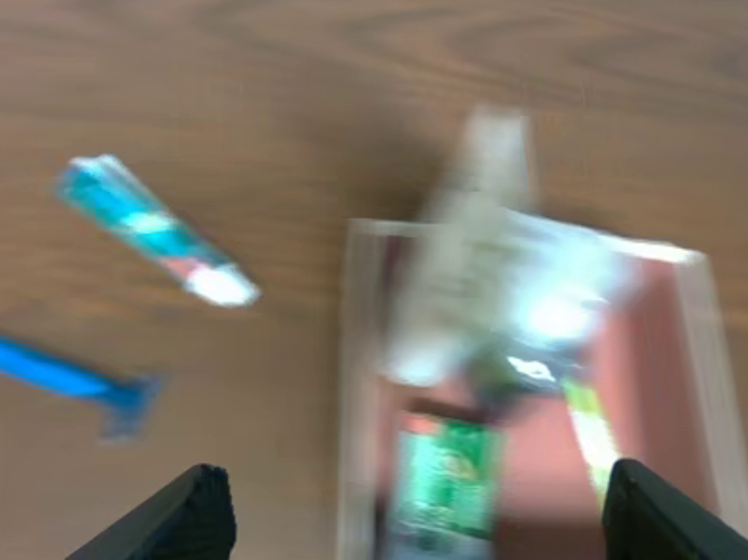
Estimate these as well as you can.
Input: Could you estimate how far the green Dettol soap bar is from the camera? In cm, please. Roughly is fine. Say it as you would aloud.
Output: Thirty-five centimetres
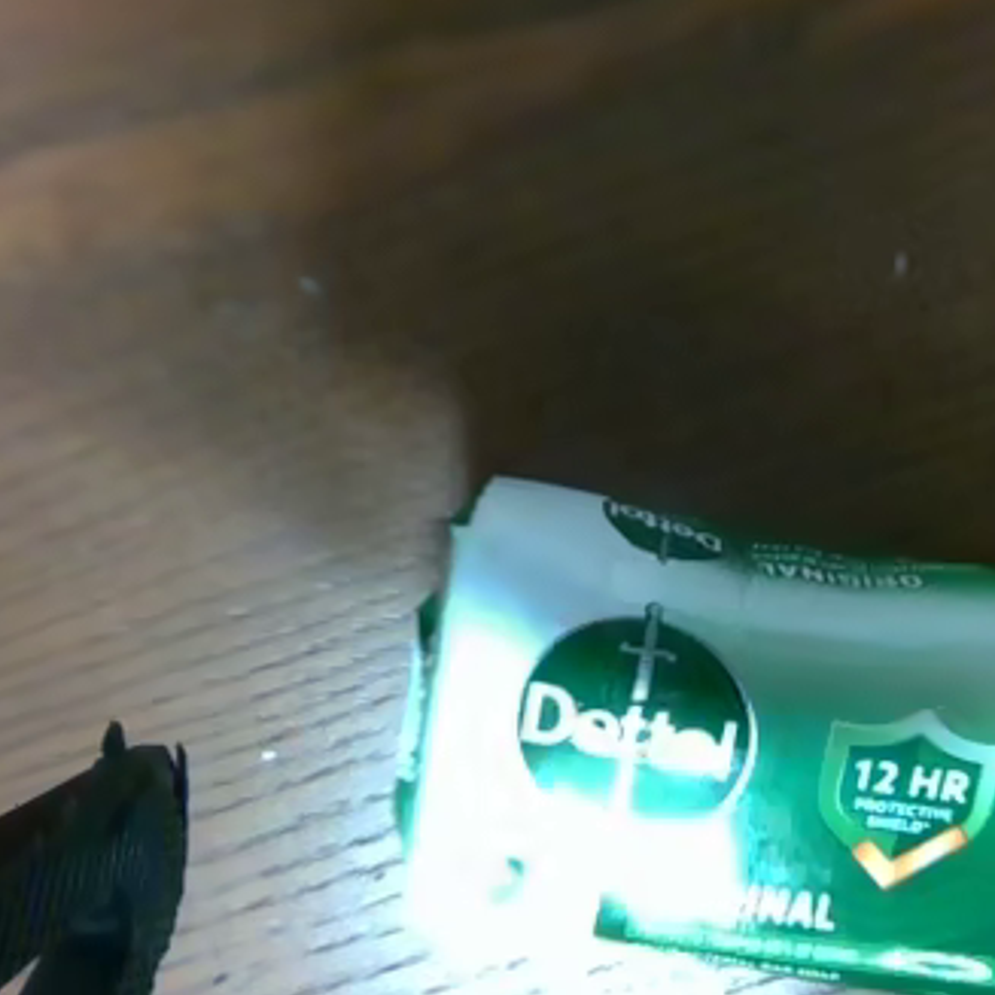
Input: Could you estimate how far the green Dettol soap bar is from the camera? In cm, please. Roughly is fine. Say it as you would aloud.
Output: Eleven centimetres
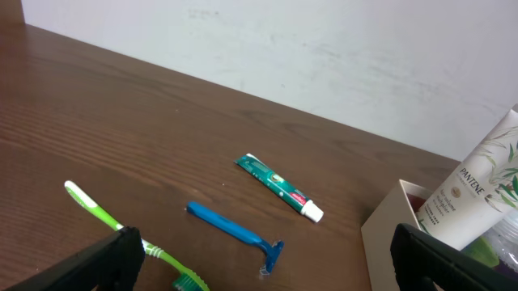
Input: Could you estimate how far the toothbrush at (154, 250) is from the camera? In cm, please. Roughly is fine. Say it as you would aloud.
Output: Twenty-five centimetres
